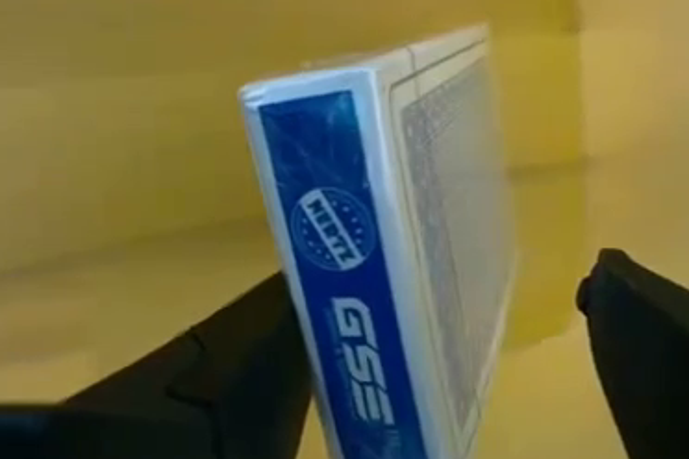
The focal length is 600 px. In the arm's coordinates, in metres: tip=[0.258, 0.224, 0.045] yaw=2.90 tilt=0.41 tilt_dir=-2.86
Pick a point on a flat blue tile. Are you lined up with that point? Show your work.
Flat blue tile: pixel (384, 298)
Where the gripper would land: (363, 215)
Error right in the picture ≈ -0.023 m, after correcting for the viewing angle (in raw pixels, the point is right of the landing spot)
Error up in the picture ≈ 0.008 m, after correcting for the viewing angle (in raw pixels, the point is below the landing spot)
Picture right, in the arm's axes = (cos(yaw), sin(yaw)) = (cos(2.90), sin(2.90)) = (-0.971, 0.239)
Picture up, in the arm's axes = (-sin(yaw), cos(yaw)) = (-0.239, -0.971)
Move = error right · picture right + error up · picture up = -0.023 · (-0.971, 0.239) + 0.008 · (-0.239, -0.971) = (0.020, -0.013) m
New position = tip + move = (0.258, 0.224) + (0.020, -0.013) = (0.278, 0.211) m
Distance to move = √(0.020² + (-0.013)²) = 0.024 m
Lined up (within 0.02 m)? 0.024 ≥ 0.02, so no
